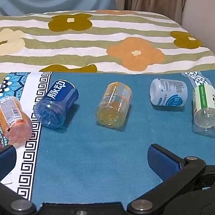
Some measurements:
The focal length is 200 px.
The estimated depth of the flowered quilt at (x=59, y=38) from the camera is 100.5 cm.
In camera coordinates, the green label at (x=205, y=109) has a depth of 39.4 cm.
As the crow flies, the flowered quilt at (x=59, y=38) to the green label at (x=205, y=109) is 84.7 cm.
The direct distance between point (x=51, y=68) and point (x=57, y=30) works out to 33.6 cm.
The teal cloth at (x=91, y=151) appears at a camera distance of 37.4 cm.
The Euclidean distance from the teal cloth at (x=91, y=151) to point (x=199, y=27) measures 132.3 cm.
